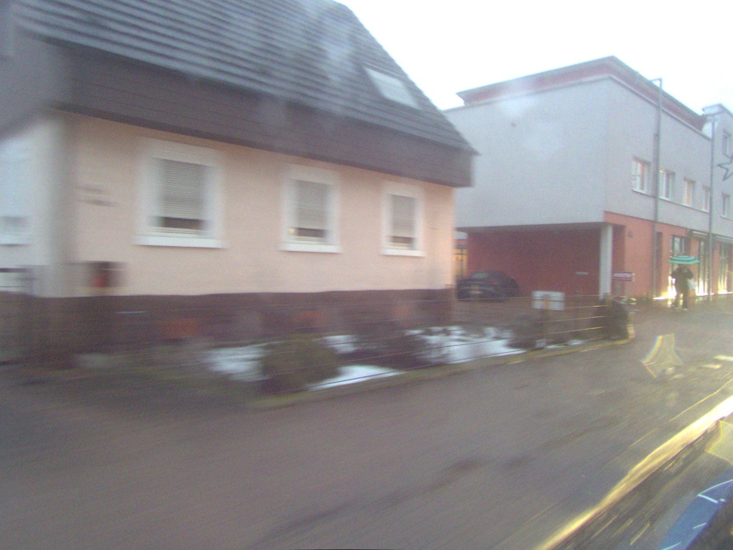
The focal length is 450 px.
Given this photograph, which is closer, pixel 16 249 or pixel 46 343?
pixel 46 343

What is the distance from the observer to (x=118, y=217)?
22.0 ft

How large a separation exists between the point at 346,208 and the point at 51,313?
5.50 meters

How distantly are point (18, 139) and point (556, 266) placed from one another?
66.0 ft

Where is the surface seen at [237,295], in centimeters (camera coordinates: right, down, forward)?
(-227, 34, 792)

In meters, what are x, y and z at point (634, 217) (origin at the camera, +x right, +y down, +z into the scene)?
(10.69, -2.22, 18.62)

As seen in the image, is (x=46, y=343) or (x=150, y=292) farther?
(x=150, y=292)

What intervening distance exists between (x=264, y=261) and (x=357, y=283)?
89.2 inches

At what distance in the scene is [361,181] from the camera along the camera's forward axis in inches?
384

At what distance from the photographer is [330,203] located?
9.30 m

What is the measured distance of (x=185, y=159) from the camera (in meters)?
7.37

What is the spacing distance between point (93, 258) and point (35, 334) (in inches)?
50.3

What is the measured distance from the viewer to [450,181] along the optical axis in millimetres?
11290

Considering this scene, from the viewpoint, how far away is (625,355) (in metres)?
7.52

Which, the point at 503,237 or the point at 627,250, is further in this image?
the point at 503,237

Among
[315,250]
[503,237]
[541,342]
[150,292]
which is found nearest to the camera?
[150,292]

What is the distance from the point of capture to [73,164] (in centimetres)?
630

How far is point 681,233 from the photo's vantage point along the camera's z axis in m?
22.6

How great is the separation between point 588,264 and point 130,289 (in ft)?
62.3

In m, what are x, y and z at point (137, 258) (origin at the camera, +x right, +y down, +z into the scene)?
(-3.56, -0.25, 6.92)

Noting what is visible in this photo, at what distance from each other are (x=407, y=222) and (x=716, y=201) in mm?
23531

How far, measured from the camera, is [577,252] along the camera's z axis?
2067 cm

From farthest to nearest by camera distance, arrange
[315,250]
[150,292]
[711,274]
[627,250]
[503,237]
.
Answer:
[711,274], [503,237], [627,250], [315,250], [150,292]
